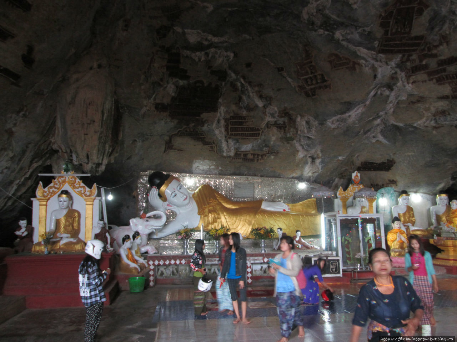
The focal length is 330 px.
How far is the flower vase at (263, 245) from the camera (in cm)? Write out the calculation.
Edges: (262, 239), (263, 253)
Actual size ≈ 34.4 cm
Size in the image = √((263 - 262)² + (253 - 239)²) = 14 px
Depth = focal length · actual size / size in the image = 330 · 34.4 / 14 = 810.9 cm
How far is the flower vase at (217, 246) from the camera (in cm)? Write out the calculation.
Edges: (217, 239), (217, 254)
Actual size ≈ 35.4 cm
Size in the image = 254 - 239 = 15 px
Depth = focal length · actual size / size in the image = 330 · 35.4 / 15 = 778.8 cm
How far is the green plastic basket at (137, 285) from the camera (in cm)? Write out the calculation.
Edges: (128, 281), (145, 281)
Actual size ≈ 32.6 cm
Size in the image = 145 - 128 = 17 px
Depth = focal length · actual size / size in the image = 330 · 32.6 / 17 = 632.8 cm
